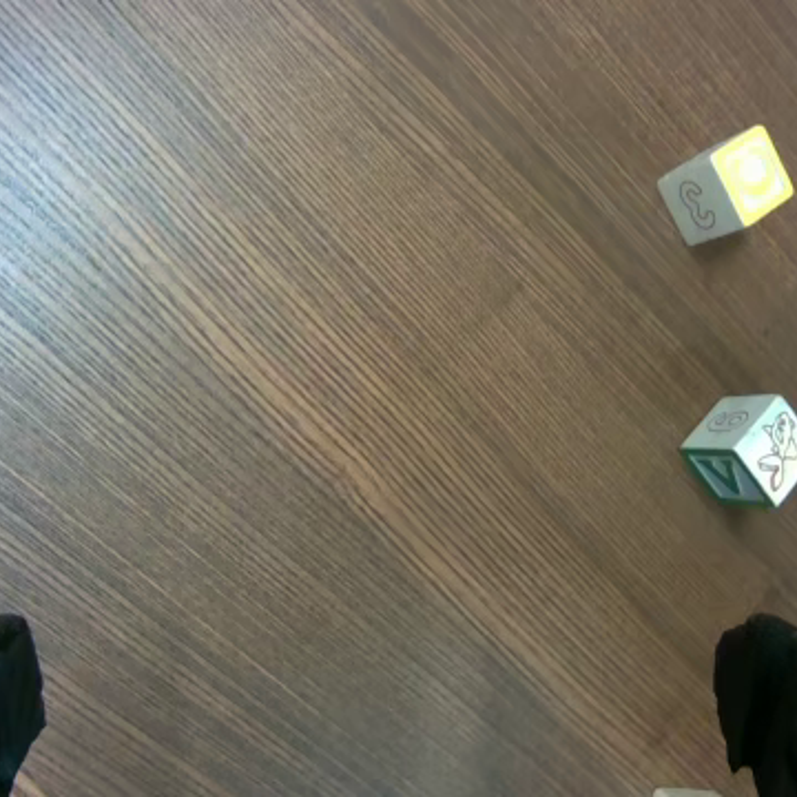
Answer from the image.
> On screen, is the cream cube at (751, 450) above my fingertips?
Yes.
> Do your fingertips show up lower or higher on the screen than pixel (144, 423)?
In the picture, the fingertips appear lower than pixel (144, 423).
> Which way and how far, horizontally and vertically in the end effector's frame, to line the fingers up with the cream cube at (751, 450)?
Shift 13.0 cm right and 5.7 cm down.
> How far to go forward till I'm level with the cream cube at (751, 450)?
The cream cube at (751, 450): 15.3 cm.
